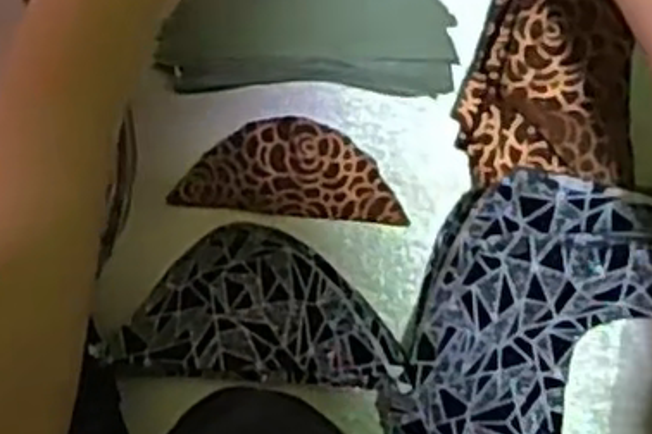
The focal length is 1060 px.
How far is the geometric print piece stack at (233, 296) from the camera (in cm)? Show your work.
Opposite edges: (100, 342), (403, 364)
True size ≈ 14.3 cm
Size in pixels = √((403 − 100)² + (364 − 342)²) = 304 px
Distance = focal length × true size / size in pixels = 1060 × 14.3 / 304 = 49.9 cm
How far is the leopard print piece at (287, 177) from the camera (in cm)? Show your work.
Opposite edges: (166, 195), (406, 215)
True size ≈ 11.3 cm
Size in pixels = √((406 − 166)² + (215 − 195)²) = 241 px
Distance = focal length × true size / size in pixels = 1060 × 11.3 / 241 = 49.7 cm
